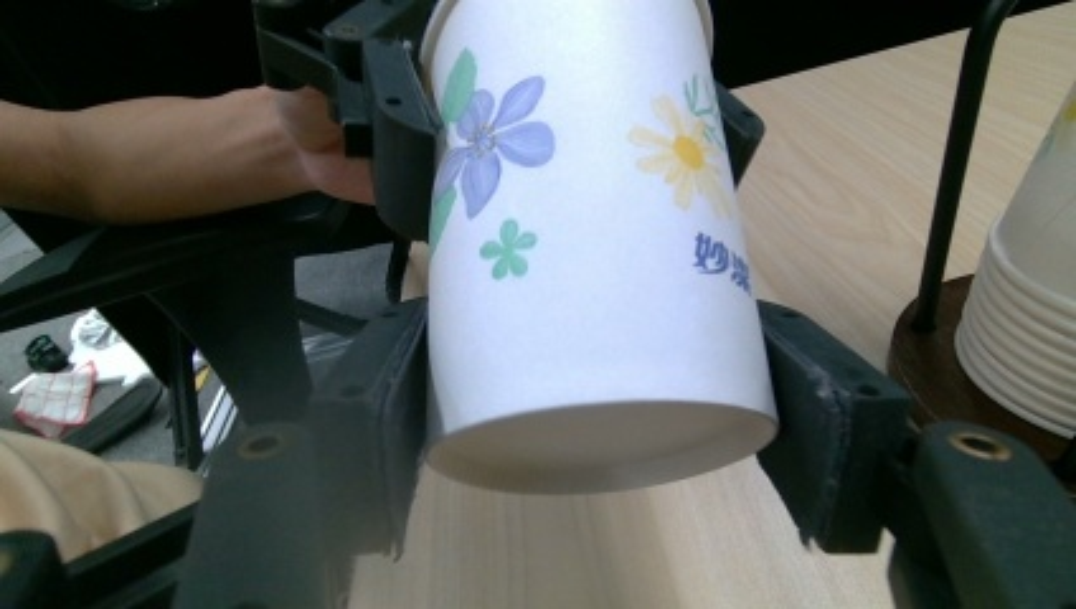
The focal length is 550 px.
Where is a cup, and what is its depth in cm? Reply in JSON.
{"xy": [584, 255], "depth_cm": 6.8}
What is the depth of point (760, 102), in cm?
42.1
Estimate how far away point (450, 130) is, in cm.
8.0
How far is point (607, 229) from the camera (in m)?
0.069
